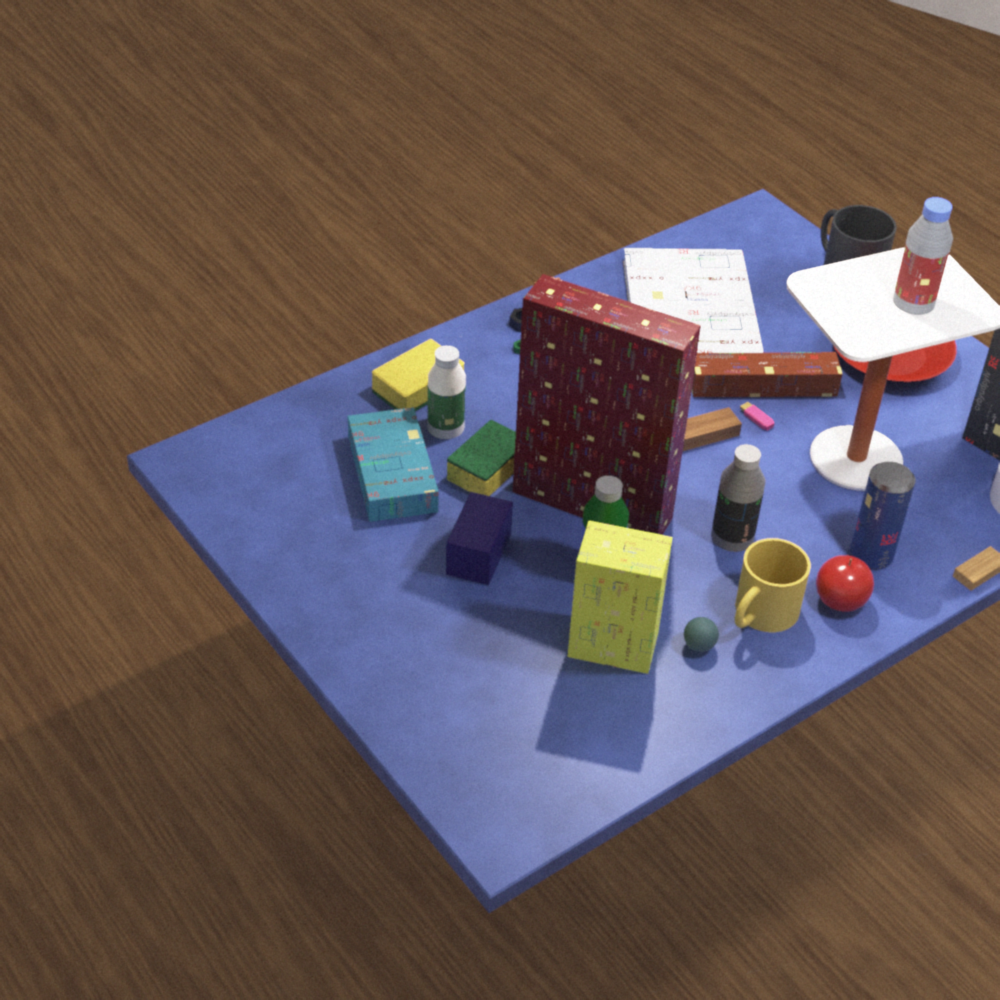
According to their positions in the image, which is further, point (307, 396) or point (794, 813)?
point (794, 813)

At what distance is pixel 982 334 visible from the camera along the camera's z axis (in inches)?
133.24

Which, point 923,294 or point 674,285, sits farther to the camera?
point 674,285

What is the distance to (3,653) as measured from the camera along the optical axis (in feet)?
8.897

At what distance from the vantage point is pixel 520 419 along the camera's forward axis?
2022 mm

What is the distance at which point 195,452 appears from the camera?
7.032 feet

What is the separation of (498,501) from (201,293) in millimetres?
1558

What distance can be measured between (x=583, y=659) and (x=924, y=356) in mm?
737

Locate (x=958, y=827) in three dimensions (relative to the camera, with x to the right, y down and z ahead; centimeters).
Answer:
(68.4, 48.9, 253.3)

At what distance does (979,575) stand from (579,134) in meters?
2.101

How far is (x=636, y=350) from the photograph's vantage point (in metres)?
1.871

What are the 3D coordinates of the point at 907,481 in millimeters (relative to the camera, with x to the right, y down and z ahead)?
(469, -21, 1952)

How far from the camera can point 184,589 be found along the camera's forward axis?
2.823m

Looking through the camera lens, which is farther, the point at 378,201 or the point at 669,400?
the point at 378,201

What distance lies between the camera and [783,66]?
410.8cm

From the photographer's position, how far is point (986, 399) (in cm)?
214.8

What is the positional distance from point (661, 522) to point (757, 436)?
9.58 inches
